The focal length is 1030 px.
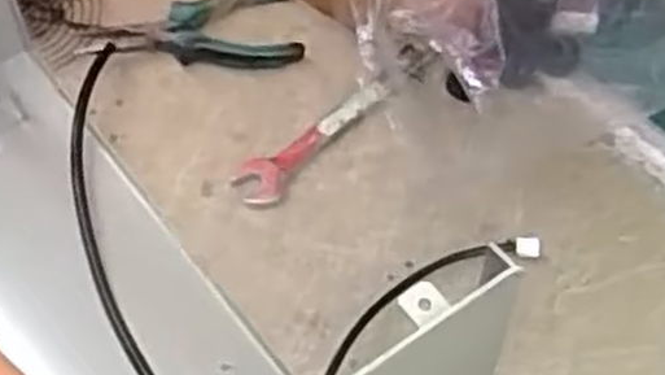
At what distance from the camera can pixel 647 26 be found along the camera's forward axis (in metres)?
0.764

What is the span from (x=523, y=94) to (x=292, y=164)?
169mm

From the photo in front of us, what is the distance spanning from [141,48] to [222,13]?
0.214ft

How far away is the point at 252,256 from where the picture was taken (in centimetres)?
65.3

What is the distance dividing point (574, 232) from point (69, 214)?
1.111 feet

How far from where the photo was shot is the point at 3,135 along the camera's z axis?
0.692 m

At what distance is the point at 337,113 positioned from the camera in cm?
70.2

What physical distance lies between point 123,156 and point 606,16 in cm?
36.2

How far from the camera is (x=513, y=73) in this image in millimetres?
730

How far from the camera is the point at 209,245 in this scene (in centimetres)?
65.7

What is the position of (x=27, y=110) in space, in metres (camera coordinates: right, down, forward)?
(-0.203, -0.051, 0.692)

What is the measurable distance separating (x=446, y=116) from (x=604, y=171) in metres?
0.113

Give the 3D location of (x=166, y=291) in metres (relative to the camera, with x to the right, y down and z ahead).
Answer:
(-0.098, 0.061, 0.609)

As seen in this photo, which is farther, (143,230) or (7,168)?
(7,168)

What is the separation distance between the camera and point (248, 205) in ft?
2.199

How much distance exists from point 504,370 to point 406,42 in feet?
0.795

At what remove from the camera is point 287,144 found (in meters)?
0.697

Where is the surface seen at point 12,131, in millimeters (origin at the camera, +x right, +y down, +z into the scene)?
(-214, -37, 692)

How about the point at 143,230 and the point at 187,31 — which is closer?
the point at 143,230

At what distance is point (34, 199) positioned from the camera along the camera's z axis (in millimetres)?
700

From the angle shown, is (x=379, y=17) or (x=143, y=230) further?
(x=379, y=17)
